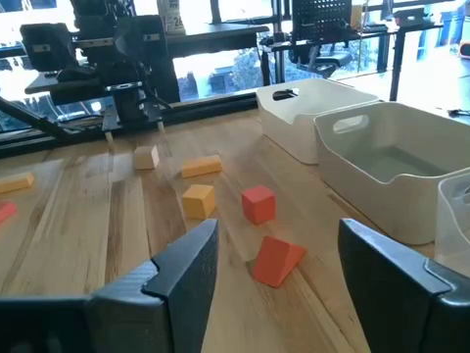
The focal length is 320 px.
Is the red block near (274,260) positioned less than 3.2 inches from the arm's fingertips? No.
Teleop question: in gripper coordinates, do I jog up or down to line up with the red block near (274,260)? Down.
